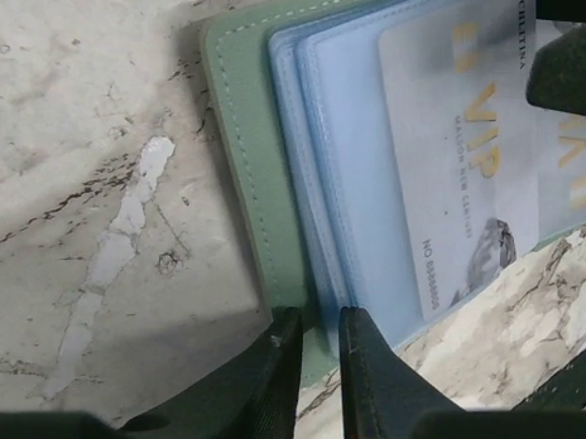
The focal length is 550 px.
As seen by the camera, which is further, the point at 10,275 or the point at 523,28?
the point at 523,28

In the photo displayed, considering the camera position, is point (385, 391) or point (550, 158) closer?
point (385, 391)

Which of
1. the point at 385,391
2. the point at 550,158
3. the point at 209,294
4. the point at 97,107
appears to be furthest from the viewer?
the point at 550,158

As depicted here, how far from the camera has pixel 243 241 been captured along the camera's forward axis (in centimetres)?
13.8

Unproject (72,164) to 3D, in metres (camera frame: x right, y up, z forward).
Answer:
(-0.043, 0.011, 0.113)

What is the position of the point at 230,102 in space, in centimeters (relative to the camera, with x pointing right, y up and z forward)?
(-1.3, 2.5, 12.1)

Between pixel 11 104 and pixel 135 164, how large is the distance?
0.025 meters

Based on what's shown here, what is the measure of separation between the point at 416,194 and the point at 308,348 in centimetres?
5.4

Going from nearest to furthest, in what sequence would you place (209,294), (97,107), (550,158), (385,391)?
(385,391)
(97,107)
(209,294)
(550,158)

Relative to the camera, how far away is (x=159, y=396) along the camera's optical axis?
0.141 metres

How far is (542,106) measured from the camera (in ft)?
0.377

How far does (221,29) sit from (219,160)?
0.029 m

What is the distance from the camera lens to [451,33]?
135 millimetres

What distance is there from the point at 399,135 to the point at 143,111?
6.1cm

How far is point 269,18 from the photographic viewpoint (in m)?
0.119

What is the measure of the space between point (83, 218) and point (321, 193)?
0.054m

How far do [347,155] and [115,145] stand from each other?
0.170ft

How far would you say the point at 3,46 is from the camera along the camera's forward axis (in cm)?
10.2

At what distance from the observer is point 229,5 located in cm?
11.8

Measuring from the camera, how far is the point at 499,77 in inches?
5.79

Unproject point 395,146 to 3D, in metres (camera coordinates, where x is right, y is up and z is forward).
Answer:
(0.026, 0.018, 0.138)

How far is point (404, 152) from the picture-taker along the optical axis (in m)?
0.140
